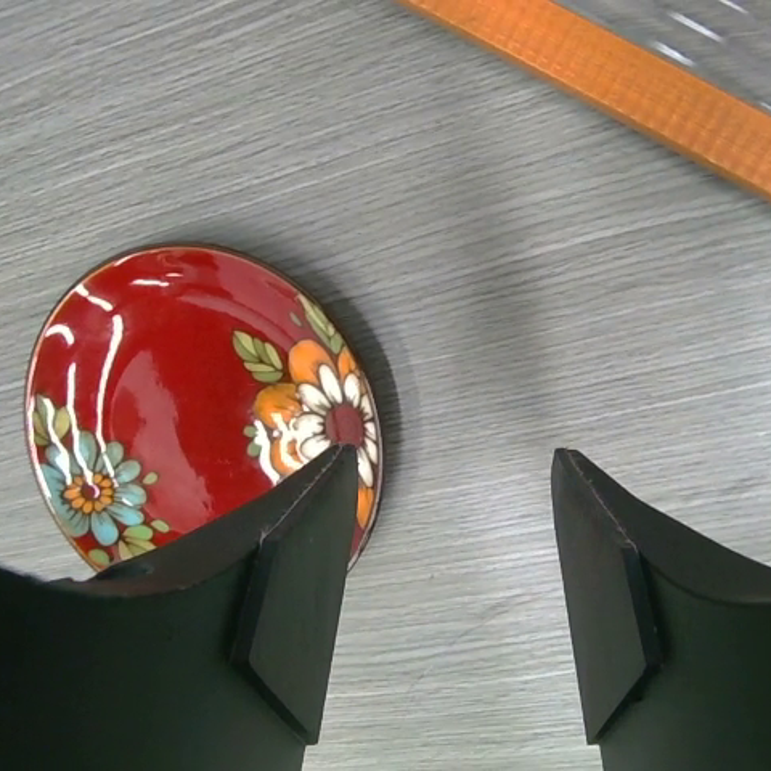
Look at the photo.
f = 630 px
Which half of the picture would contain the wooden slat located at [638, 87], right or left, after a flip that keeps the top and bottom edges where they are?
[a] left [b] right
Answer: [a]
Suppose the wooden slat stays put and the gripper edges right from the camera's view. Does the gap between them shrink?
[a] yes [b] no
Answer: [a]
